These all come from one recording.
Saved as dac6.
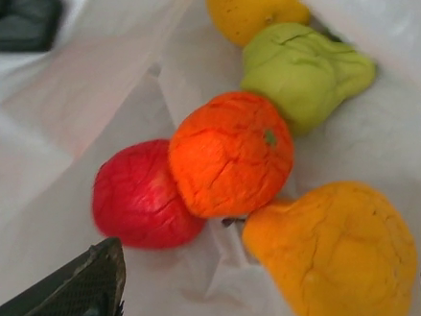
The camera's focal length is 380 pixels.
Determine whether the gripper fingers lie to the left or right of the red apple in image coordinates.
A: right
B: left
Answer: A
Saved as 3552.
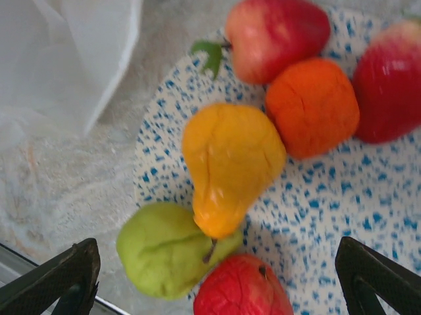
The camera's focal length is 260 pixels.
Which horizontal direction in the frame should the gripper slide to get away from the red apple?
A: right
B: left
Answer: B
